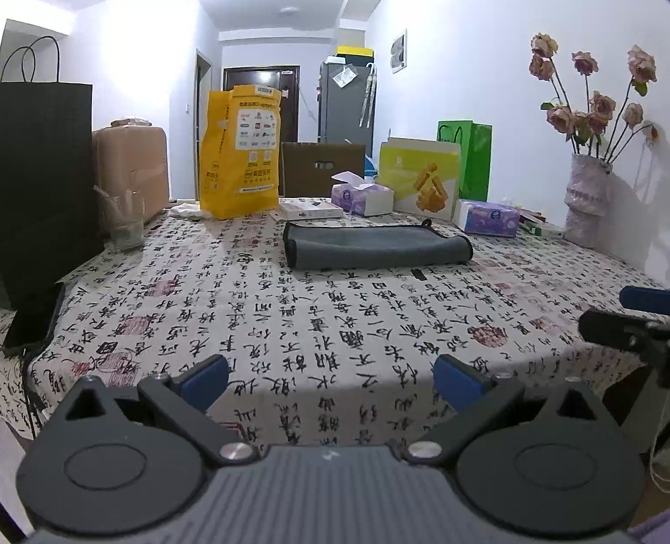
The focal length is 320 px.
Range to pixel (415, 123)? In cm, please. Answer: 212.1 cm
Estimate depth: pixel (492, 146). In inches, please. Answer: 48.9 in
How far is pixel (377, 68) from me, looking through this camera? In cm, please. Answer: 286.0 cm
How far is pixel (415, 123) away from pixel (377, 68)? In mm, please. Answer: 1281 mm
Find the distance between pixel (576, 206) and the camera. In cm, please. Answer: 66.0 cm
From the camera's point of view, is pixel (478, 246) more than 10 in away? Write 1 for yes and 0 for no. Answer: 1
